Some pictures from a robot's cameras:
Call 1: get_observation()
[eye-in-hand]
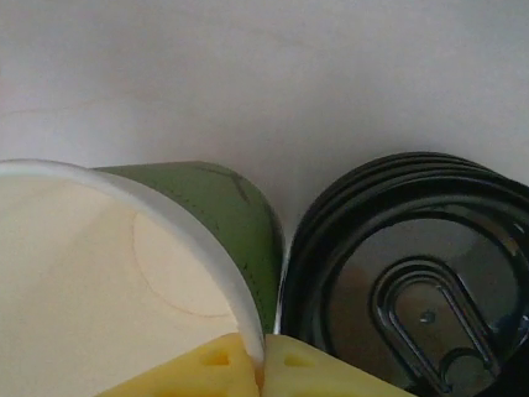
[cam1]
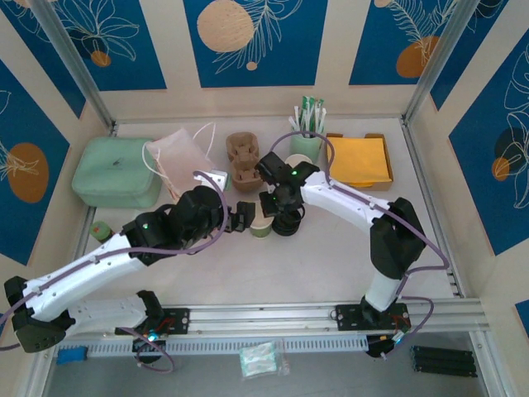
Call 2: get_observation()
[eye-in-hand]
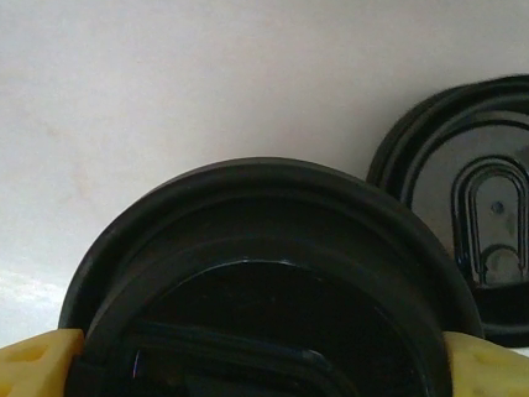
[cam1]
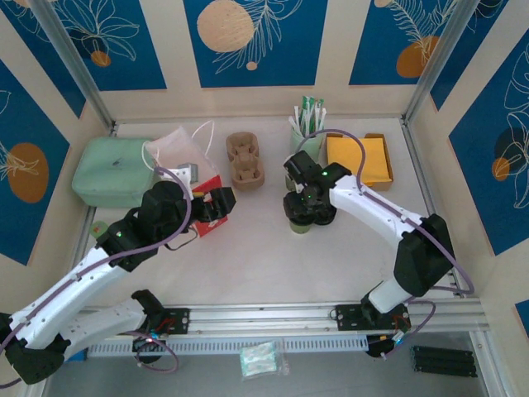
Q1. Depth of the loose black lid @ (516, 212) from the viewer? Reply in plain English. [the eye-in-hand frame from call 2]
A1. The loose black lid @ (516, 212) has a depth from the camera of 173mm.

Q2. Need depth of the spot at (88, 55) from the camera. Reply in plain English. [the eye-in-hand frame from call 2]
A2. Along the camera's viewing axis, the spot at (88, 55) is 196mm out.

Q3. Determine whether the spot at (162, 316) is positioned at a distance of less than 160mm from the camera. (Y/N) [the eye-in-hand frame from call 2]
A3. Y.

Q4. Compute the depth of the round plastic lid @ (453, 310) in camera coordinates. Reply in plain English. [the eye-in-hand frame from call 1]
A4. In camera coordinates, the round plastic lid @ (453, 310) has a depth of 142mm.

